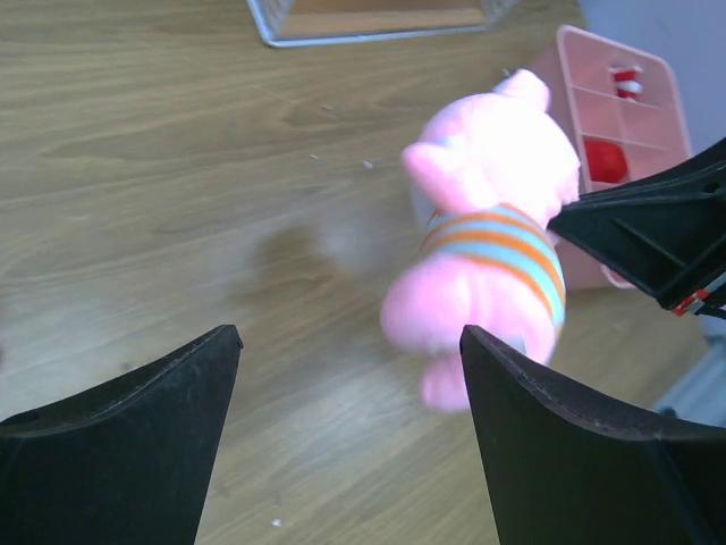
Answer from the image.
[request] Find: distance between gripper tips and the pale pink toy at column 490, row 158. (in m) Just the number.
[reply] 0.130
